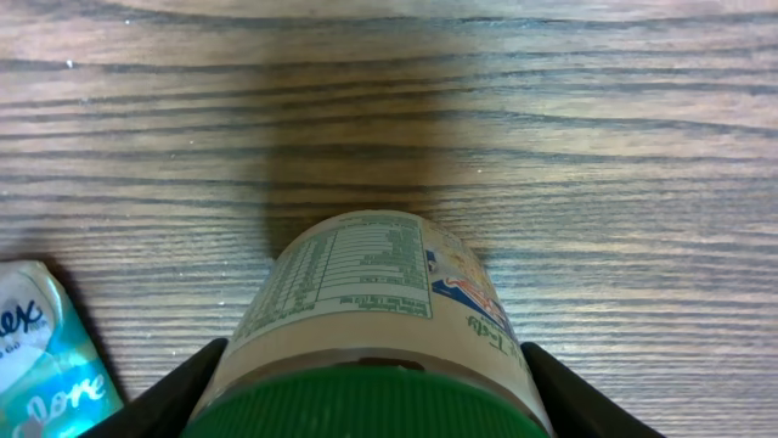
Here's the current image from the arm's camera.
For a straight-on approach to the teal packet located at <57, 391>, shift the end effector 9.6 centimeters left and 2.3 centimeters down.
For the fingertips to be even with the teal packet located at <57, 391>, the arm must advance 1.1 centimeters.
